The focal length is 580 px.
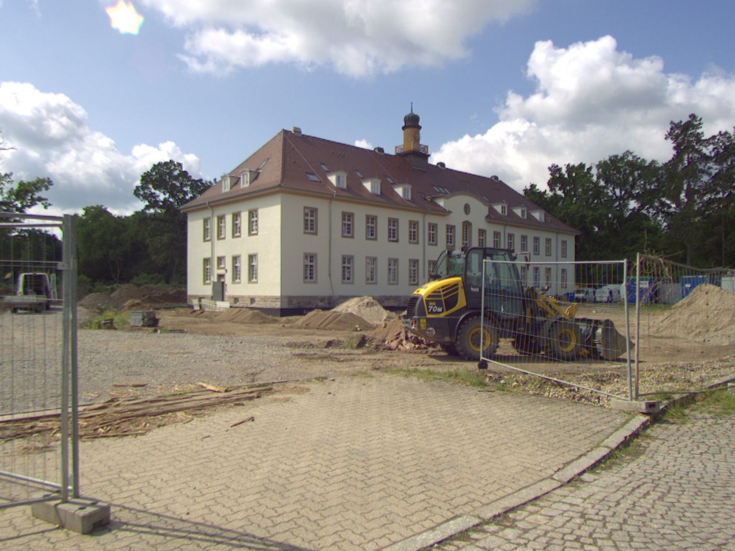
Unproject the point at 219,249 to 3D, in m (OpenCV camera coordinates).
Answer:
(-13.69, -2.36, 52.66)

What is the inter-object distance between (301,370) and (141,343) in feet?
23.4

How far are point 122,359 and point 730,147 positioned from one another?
81.6 m

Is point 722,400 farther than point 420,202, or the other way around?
point 420,202

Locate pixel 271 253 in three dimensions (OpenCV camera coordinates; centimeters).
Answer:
(-788, -175, 4673)

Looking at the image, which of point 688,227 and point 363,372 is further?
point 688,227

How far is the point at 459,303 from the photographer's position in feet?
42.8

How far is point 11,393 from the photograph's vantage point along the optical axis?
307 inches

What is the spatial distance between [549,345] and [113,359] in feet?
31.0

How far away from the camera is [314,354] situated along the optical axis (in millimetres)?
13273

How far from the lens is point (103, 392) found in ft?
25.8

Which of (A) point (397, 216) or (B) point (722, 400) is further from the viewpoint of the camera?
(A) point (397, 216)

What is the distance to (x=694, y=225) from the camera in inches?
2929

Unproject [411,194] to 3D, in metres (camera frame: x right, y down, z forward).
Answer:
(4.33, -7.87, 58.44)

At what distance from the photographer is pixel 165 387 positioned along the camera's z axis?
823 cm

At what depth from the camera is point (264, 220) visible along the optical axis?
47.5m

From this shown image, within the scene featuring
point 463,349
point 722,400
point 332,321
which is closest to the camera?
point 722,400

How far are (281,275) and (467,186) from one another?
3393cm

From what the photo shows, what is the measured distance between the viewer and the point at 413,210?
2248 inches

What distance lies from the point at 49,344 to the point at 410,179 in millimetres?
51490

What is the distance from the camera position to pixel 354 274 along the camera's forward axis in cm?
5145

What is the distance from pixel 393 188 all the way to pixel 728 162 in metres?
51.8

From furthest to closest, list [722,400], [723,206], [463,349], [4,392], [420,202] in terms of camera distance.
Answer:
1. [723,206]
2. [420,202]
3. [463,349]
4. [722,400]
5. [4,392]
